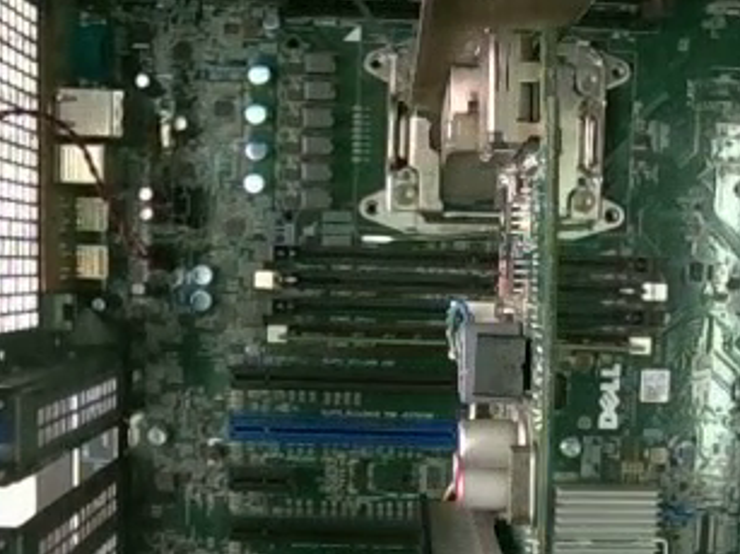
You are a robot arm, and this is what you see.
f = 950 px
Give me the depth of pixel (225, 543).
381 mm
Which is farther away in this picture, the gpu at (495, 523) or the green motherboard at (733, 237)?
the green motherboard
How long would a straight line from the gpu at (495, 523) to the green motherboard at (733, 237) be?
273 mm
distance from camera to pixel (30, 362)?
317 mm
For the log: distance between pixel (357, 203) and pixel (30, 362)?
136 mm
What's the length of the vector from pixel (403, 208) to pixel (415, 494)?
115 mm
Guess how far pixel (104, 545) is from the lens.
355 mm
